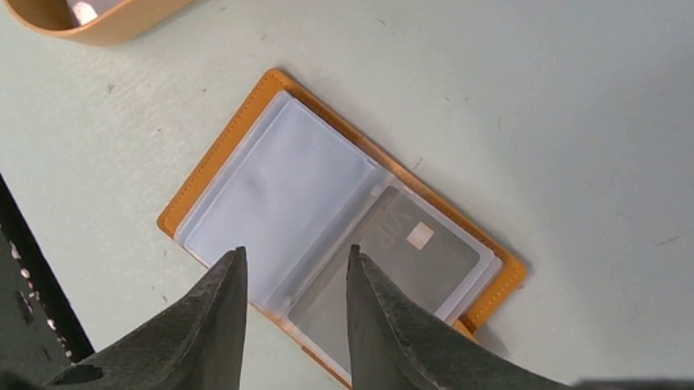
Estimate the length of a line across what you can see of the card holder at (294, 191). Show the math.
True size: about 10.1 cm
Opposite edges: (276, 323), (402, 166)
Size in the image = sqrt((402 - 276)^2 + (323 - 166)^2) = 201 px
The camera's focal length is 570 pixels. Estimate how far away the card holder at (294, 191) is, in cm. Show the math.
Distance from the camera = focal length * true size / size in the image = 570 * 10.1 / 201 = 28.6 cm
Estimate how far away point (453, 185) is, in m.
0.272
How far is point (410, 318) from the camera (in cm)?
9.7
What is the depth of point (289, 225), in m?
0.276
